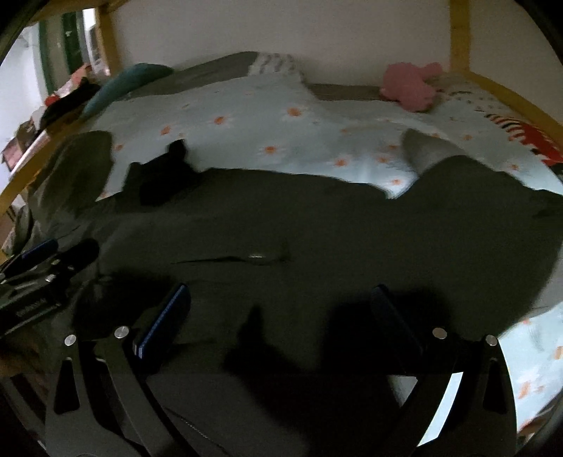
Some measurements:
(1) Which of the spot at (x=315, y=246) and the teal pillow at (x=123, y=84) is at the front, depth-wise?
Solution: The spot at (x=315, y=246).
(2) For the pink plush toy at (x=408, y=88) and the spot at (x=261, y=258), which is farther from the camera?
Solution: The pink plush toy at (x=408, y=88).
(3) Give me the range from the camera to the spot at (x=358, y=109).
Solution: 0.565 metres.
(4) Which object, the spot at (x=196, y=263) or the spot at (x=321, y=197), has more distance to the camera?
Solution: The spot at (x=321, y=197).
(5) is the spot at (x=200, y=138) nearer to camera compared to the spot at (x=281, y=291)
Solution: No.
(6) Please estimate how far the spot at (x=261, y=258) lies from the pink plush toy at (x=408, y=88).
Solution: 0.772 metres.
